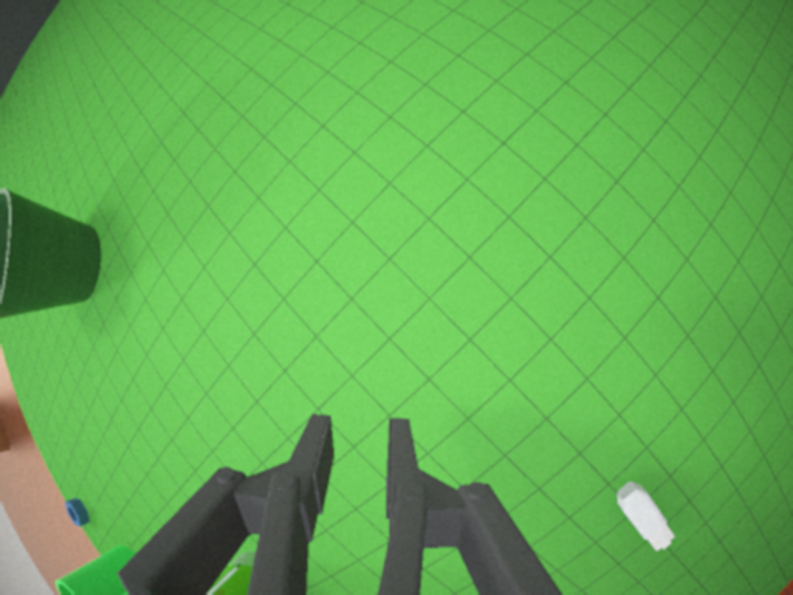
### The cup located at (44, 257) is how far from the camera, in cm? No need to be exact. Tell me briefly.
Looks like 16 cm.

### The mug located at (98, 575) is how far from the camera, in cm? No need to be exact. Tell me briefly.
Looks like 16 cm.

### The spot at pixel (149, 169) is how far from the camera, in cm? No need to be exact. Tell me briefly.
Looks like 20 cm.

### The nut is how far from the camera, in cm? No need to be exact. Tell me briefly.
Looks like 21 cm.

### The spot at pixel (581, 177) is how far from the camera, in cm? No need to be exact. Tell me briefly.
Looks like 15 cm.

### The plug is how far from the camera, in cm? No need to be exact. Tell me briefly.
Looks like 12 cm.

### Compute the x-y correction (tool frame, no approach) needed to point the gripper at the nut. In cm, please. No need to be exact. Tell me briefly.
Approximately 29 cm to the left and 19 cm down.

